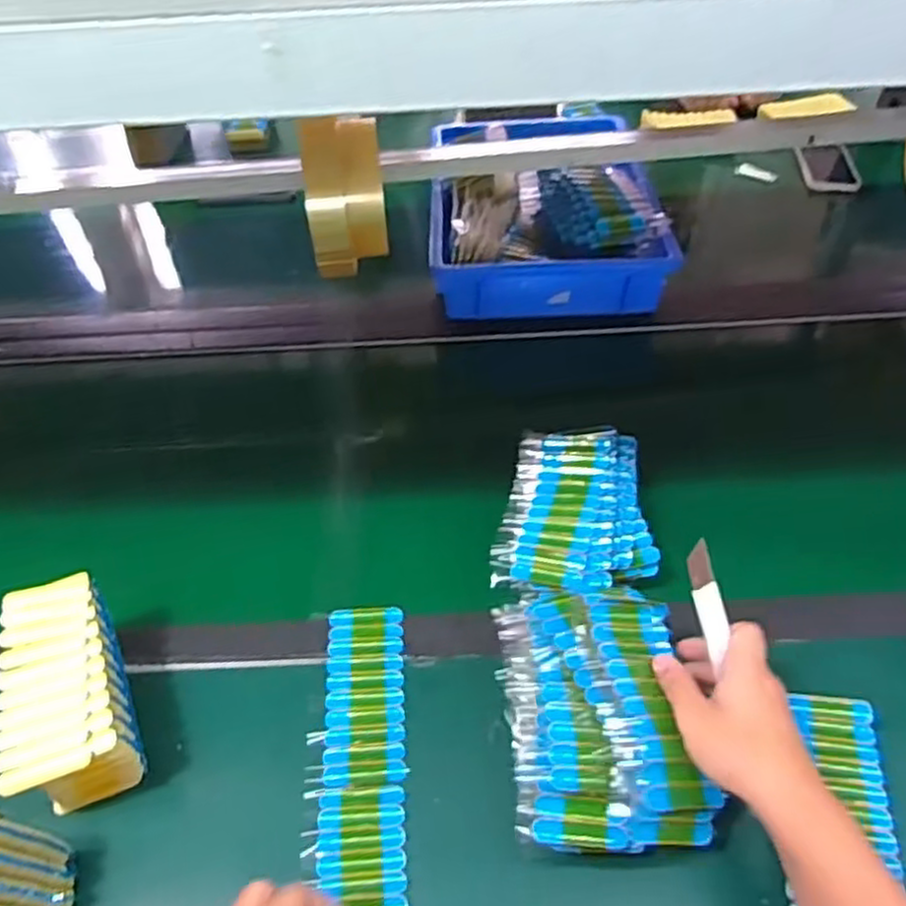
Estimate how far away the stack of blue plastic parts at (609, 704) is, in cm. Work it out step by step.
Edges: (611, 588), (609, 853)
Physical span ≈ 19.0 cm
Span in the image = sqrt((611 - 609)^2 + (853 - 588)^2) = 265 px
Focal length ≈ 730 px
Distance = focal length * physical span / span in the image = 730 * 19.0 / 265 = 52.3 cm
